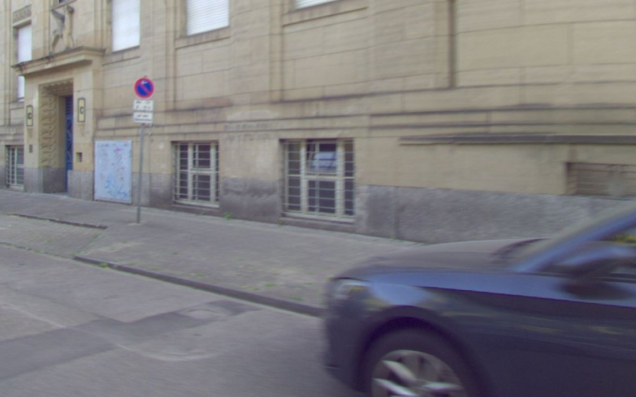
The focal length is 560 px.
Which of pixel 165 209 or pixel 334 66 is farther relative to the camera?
pixel 165 209

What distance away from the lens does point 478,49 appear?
818cm

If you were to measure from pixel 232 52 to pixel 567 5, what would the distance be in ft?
20.0

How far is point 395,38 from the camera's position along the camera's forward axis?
882cm

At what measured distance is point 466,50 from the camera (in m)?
8.25

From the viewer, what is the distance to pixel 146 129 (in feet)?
43.0

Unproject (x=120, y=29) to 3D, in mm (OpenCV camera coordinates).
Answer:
(-5283, -4402, 14303)

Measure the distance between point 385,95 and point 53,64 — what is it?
10955 mm

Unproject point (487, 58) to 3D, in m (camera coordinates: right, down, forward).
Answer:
(2.35, -1.92, 8.15)

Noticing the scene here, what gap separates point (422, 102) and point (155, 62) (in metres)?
7.05

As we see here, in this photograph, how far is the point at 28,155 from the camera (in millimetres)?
17154

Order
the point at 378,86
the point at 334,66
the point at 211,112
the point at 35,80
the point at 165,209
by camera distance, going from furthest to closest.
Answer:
1. the point at 35,80
2. the point at 165,209
3. the point at 211,112
4. the point at 334,66
5. the point at 378,86

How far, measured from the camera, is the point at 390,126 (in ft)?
29.1

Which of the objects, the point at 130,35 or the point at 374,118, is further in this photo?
the point at 130,35

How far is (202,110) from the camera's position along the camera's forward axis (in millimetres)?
11801

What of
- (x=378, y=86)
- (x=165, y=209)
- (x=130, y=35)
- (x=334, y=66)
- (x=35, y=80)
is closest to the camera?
(x=378, y=86)

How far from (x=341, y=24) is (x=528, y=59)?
318cm

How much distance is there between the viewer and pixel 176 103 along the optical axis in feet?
41.4

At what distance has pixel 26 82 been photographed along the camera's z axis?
1716 centimetres

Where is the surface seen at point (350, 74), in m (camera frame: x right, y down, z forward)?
(0.55, -2.04, 9.56)

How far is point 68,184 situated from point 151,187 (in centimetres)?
418

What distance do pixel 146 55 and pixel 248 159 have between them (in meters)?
4.41

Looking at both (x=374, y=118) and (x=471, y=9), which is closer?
(x=471, y=9)
